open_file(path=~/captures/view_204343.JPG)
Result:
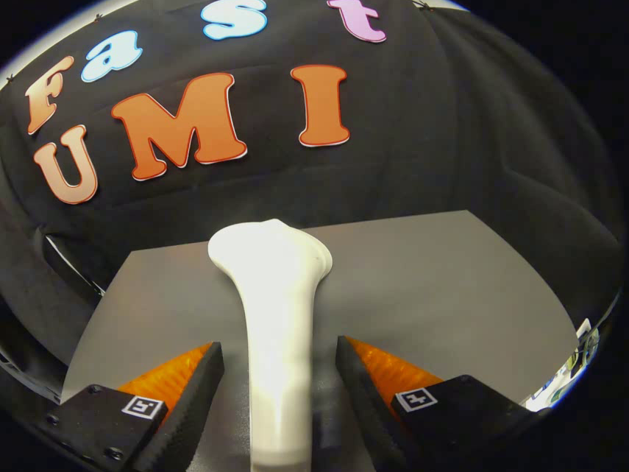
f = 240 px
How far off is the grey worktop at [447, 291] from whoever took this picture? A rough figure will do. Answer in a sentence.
The range from the camera to the grey worktop at [447, 291] is 174mm.
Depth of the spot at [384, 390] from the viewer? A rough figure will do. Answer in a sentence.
From where the picture was taken, the spot at [384, 390] is about 81mm away.
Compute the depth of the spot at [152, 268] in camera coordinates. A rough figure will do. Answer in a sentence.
Relative to the camera, the spot at [152, 268] sits at a depth of 233mm.
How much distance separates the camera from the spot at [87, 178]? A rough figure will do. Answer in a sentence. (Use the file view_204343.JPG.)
The scene depth at the spot at [87, 178] is 436mm.
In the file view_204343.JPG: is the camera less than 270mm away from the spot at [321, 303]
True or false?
True
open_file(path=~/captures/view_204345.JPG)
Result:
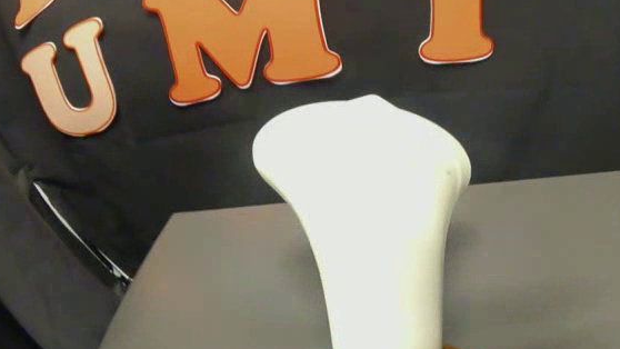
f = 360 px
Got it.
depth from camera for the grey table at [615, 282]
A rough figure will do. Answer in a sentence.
The z-distance from the camera to the grey table at [615, 282] is 143mm.
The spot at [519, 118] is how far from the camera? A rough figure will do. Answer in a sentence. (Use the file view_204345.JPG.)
Relative to the camera, the spot at [519, 118] sits at a depth of 708mm.
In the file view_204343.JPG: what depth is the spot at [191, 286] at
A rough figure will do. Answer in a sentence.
Measured from the camera, the spot at [191, 286] is 206mm away.
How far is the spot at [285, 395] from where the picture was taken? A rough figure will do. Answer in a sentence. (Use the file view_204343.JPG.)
The camera sees the spot at [285, 395] at a depth of 92mm.
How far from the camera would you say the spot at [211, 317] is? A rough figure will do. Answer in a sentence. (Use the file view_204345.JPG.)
Measured from the camera, the spot at [211, 317] is 215mm away.
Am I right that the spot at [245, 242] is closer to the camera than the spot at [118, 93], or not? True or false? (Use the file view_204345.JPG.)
True
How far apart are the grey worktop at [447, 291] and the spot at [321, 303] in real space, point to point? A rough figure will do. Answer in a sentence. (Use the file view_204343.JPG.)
distance from the grey worktop at [447, 291] to the spot at [321, 303] is roughly 111mm
